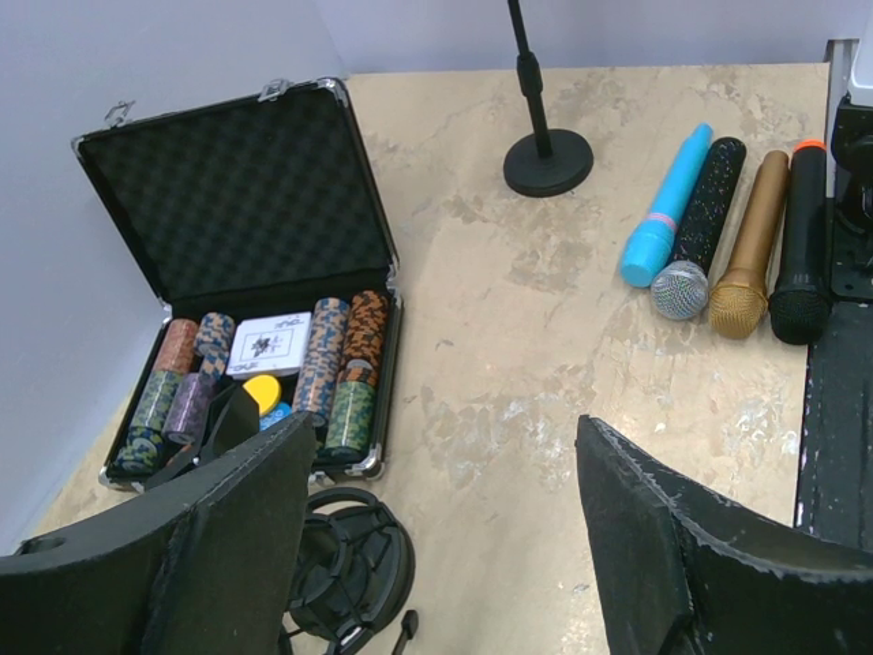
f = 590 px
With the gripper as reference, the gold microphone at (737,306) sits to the right.
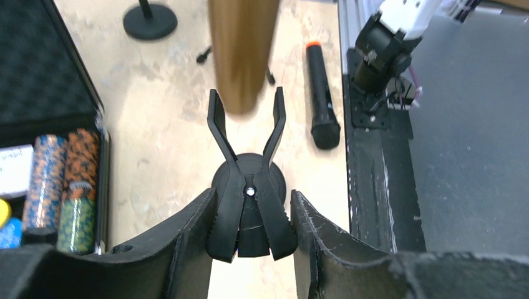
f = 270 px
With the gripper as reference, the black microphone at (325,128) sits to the right.
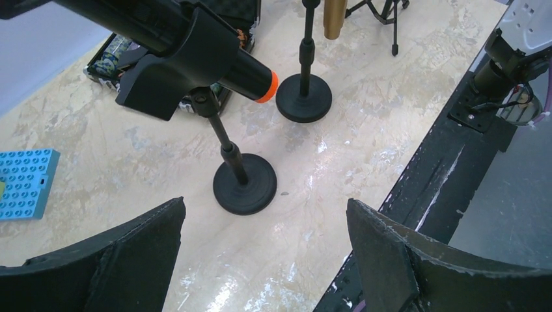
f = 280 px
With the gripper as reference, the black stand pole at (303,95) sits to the right.
